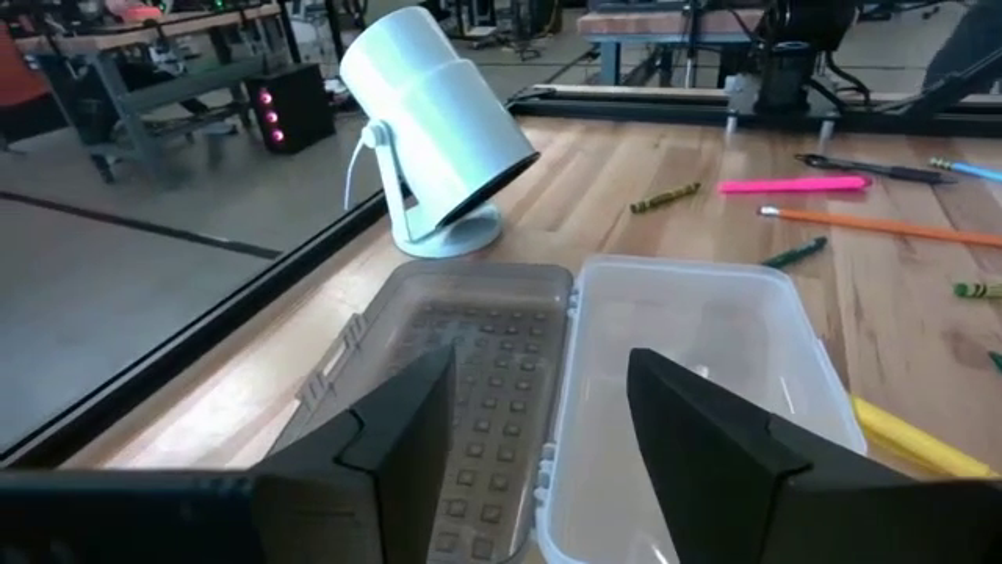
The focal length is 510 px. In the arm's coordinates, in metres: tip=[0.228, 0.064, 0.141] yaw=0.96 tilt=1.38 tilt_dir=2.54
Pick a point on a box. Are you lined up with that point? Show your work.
Box: at (544, 329)
Where the gripper would land if lowered straight down: below the picture
Offset right in the picture ≈ 0.007 m
Offset up in the picture ≈ 0.201 m
Picture right, in the arm's axes = (cos(yaw), sin(yaw)) = (cos(0.96), sin(0.96)) = (0.574, 0.819)
Picture up, in the arm's axes = (-sin(yaw), cos(yaw)) = (-0.819, 0.574)
Move = offset right × picture right + offset up × picture up = 0.007 × (0.574, 0.819) + 0.201 × (-0.819, 0.574) = (-0.161, 0.121) m
Target = tip + move = (0.228, 0.064) + (-0.161, 0.121) = (0.067, 0.185) m
Distance to move = √((-0.161)² + 0.121²) = 0.201 m
Lined up (within 0.02 m)? 0.201 ≥ 0.02, so no
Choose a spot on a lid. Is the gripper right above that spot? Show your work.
Lid: at (714, 314)
Where the gripper would land if lowered straight down: below the picture
Offset right in the picture ≈ 0.125 m
Offset up in the picture ≈ 0.206 m
Picture right, in the arm's axes = (cos(yaw), sin(yaw)) = (cos(0.96), sin(0.96)) = (0.574, 0.819)
Picture up, in the arm's axes = (-sin(yaw), cos(yaw)) = (-0.819, 0.574)
Move = offset right × picture right + offset up × picture up = 0.125 × (0.574, 0.819) + 0.206 × (-0.819, 0.574) = (-0.097, 0.221) m
Target = tip + move = (0.228, 0.064) + (-0.097, 0.221) = (0.131, 0.285) m
Distance to move = √((-0.097)² + 0.221²) = 0.241 m
Lined up (within 0.02 m)? 0.241 ≥ 0.02, so no
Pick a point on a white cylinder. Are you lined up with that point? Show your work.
White cylinder: at (418, 88)
Where the gripper would land if lowered straight down: below the picture
Offset right in the picture ≈ -0.072 m
Offset up in the picture ≈ 0.314 m
Picture right, in the arm's axes = (cos(yaw), sin(yaw)) = (cos(0.96), sin(0.96)) = (0.574, 0.819)
Picture up, in the arm's axes = (-sin(yaw), cos(yaw)) = (-0.819, 0.574)
Move = offset right × picture right + offset up × picture up = -0.072 × (0.574, 0.819) + 0.314 × (-0.819, 0.574) = (-0.298, 0.121) m
Target = tip + move = (0.228, 0.064) + (-0.298, 0.121) = (-0.070, 0.185) m
Distance to move = √((-0.298)² + 0.121²) = 0.322 m
Lined up (within 0.02 m)? 0.322 ≥ 0.02, so no
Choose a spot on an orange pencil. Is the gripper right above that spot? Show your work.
Orange pencil: at (885, 226)
Where the gripper would land if lowered straight down: below the picture
Offset right in the picture ≈ 0.304 m
Offset up in the picture ≈ 0.305 m
Picture right, in the arm's axes = (cos(yaw), sin(yaw)) = (cos(0.96), sin(0.96)) = (0.574, 0.819)
Picture up, in the arm's axes = (-sin(yaw), cos(yaw)) = (-0.819, 0.574)
Move = offset right × picture right + offset up × picture up = 0.304 × (0.574, 0.819) + 0.305 × (-0.819, 0.574) = (-0.075, 0.424) m
Target = tip + move = (0.228, 0.064) + (-0.075, 0.424) = (0.153, 0.488) m
Distance to move = √((-0.075)² + 0.424²) = 0.431 m
Lined up (within 0.02 m)? 0.431 ≥ 0.02, so no
